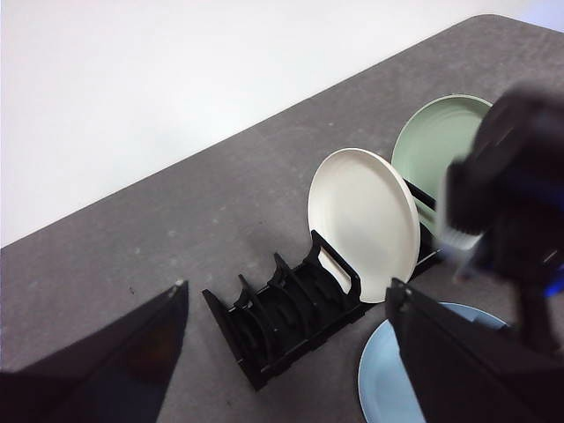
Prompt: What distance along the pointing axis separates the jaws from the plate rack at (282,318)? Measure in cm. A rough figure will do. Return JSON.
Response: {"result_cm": 35}

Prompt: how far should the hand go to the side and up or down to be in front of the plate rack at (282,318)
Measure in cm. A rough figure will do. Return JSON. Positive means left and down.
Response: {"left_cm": 1, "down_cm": 26}

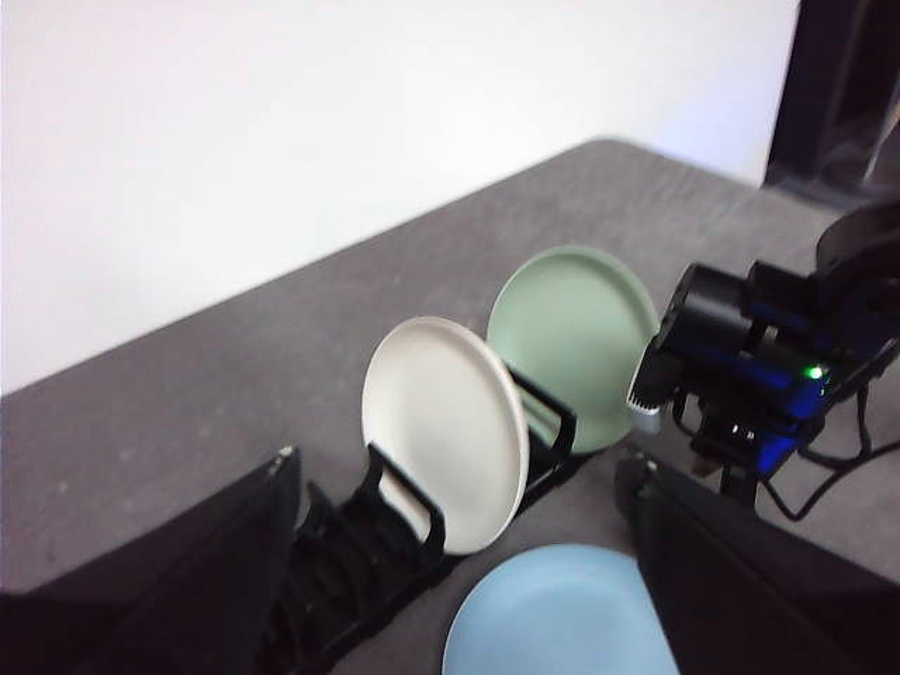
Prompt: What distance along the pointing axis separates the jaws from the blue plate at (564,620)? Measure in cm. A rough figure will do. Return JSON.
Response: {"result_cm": 29}

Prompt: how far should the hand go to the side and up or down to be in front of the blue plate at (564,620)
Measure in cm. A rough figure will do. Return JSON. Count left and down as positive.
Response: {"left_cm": -8, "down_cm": 32}

